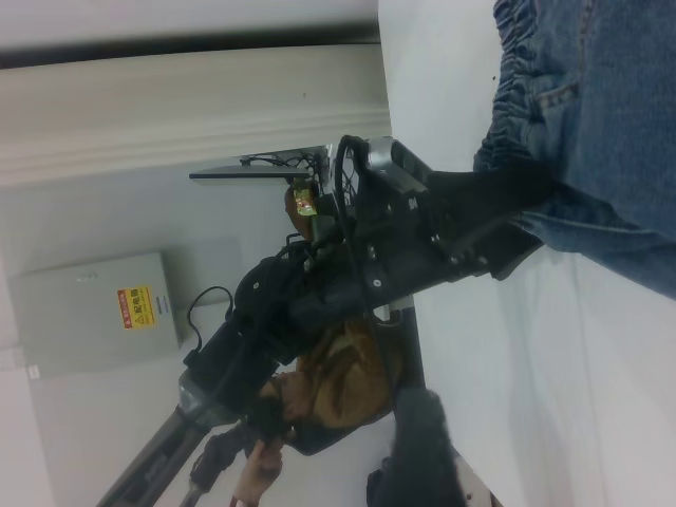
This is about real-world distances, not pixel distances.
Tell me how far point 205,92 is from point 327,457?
319.7 centimetres

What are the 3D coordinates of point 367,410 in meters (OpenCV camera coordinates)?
(0.121, 0.525, 2.234)

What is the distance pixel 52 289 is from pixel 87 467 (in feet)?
3.185

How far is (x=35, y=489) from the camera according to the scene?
342.6cm

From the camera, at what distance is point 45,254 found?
328.6 cm

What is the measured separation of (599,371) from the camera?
0.447 m

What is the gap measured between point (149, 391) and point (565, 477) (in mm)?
3173

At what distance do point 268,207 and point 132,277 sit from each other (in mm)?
789

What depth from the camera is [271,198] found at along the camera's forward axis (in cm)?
338.9

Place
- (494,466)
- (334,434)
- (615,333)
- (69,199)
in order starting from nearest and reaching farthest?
(615,333) < (494,466) < (334,434) < (69,199)

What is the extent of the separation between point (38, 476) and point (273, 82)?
325.6 centimetres

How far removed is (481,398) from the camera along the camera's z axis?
0.705 meters

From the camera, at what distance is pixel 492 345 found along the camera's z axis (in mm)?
645

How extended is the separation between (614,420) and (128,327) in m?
3.197

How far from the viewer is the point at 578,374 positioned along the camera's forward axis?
480mm

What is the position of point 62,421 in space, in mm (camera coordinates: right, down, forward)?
(-1411, 853, 3398)

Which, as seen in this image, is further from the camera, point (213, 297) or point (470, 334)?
point (213, 297)

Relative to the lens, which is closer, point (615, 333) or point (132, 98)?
point (615, 333)

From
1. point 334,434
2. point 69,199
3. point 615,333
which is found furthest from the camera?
point 69,199

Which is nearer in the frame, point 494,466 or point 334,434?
point 494,466

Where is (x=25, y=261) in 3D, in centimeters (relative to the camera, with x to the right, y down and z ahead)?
(-155.1, 1.1, 328.3)

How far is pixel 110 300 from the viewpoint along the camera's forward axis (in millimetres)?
3337

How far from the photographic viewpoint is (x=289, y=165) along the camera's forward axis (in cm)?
232.6
